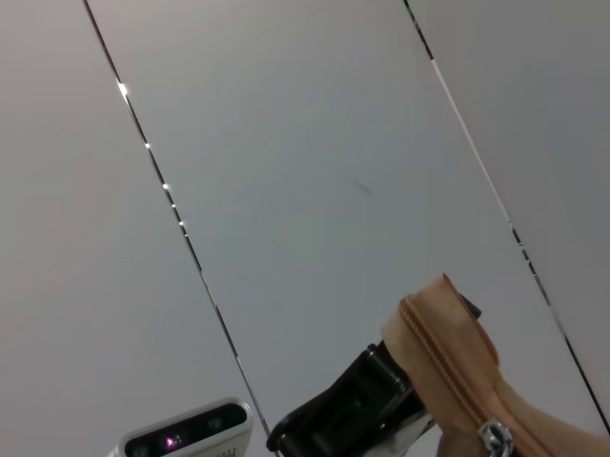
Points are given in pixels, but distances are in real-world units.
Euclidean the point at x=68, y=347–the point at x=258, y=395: 22.9 cm
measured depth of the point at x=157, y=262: 70.1 cm
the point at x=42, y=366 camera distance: 67.2 cm
